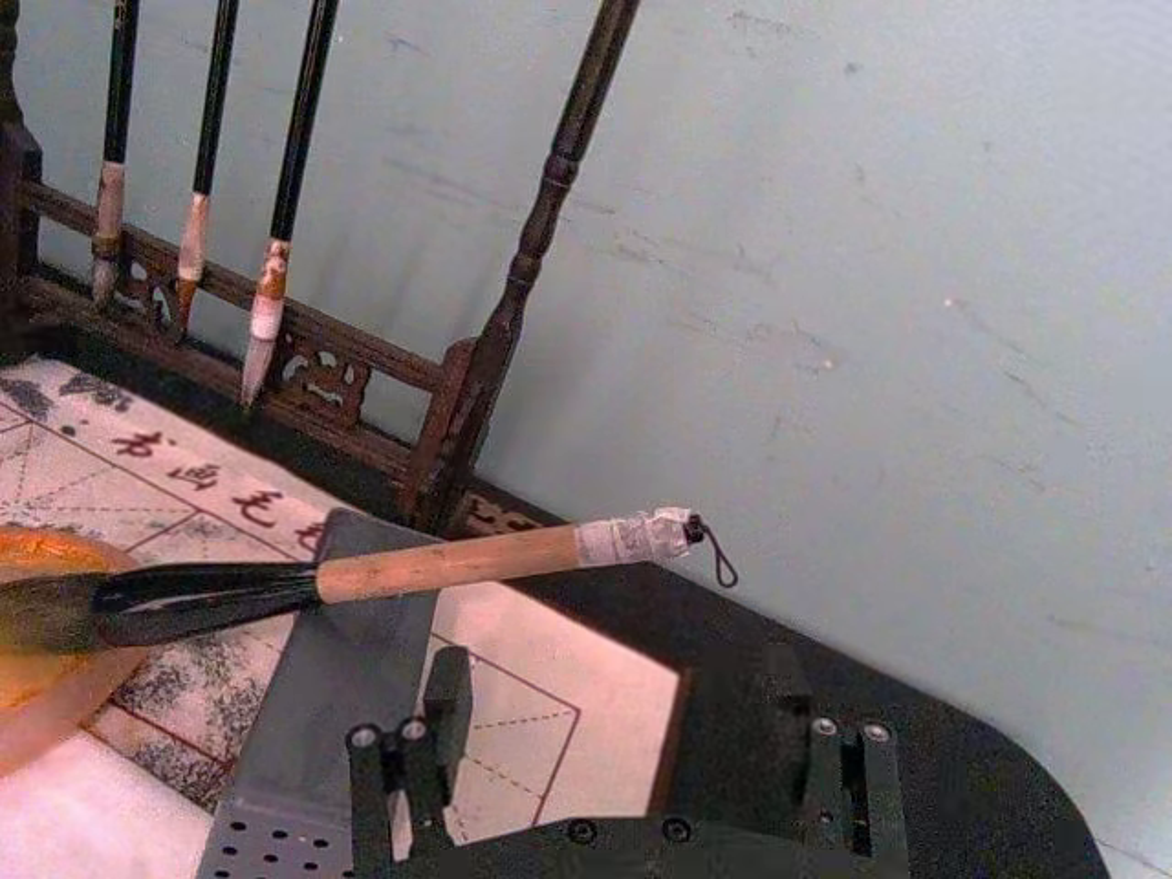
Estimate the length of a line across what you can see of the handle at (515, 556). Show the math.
Real size ≈ 11.1 cm
Opposite edges: (317, 588), (686, 530)
Size in pixels = √((686 - 317)² + (588 - 530)²) = 374 px
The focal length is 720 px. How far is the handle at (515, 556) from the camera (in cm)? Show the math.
Distance = focal length × real size / size in pixels = 720 × 11.1 / 374 = 21.4 cm
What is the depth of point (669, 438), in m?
0.420
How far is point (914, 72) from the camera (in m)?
0.324
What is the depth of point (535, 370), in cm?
42.9
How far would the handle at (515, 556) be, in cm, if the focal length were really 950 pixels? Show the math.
Distance = focal length × real size / size in pixels = 950 × 11.1 / 374 = 28.2 cm
